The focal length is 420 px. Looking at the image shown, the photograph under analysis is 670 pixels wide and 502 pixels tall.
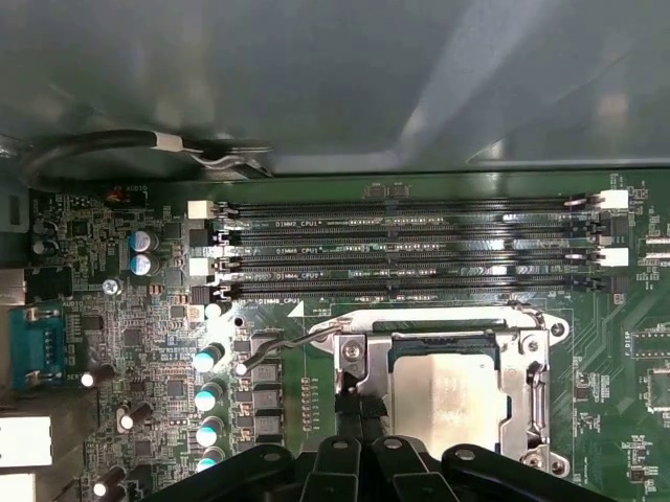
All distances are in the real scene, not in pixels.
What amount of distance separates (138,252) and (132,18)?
0.117m

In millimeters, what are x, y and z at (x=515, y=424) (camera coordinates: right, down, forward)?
(70, 65, 160)

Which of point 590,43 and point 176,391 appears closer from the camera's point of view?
point 590,43

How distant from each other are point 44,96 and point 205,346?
10.7 cm

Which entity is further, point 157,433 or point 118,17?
point 157,433

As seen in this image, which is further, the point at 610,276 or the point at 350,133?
the point at 610,276

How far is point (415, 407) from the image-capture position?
6.28 inches

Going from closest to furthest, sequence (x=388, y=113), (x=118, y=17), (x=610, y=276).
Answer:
(x=118, y=17)
(x=388, y=113)
(x=610, y=276)

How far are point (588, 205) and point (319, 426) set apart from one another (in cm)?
13.5

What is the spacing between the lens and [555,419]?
168 mm

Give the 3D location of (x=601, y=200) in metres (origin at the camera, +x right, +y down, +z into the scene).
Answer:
(0.097, -0.020, 0.149)

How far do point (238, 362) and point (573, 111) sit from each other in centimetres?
14.1

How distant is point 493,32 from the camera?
0.064 m

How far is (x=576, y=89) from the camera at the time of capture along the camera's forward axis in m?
0.085

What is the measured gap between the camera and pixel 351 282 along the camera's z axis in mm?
166

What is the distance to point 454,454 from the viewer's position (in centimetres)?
10.9

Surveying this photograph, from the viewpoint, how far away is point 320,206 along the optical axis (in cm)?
16.4

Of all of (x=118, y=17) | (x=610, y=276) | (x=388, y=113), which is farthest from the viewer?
(x=610, y=276)

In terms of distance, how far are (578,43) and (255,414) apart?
154 millimetres

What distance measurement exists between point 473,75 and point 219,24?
0.047m

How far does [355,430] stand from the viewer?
13.6 centimetres

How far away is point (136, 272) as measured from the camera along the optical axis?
159 mm

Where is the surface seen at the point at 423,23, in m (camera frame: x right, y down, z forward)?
(0.013, -0.035, 0.062)
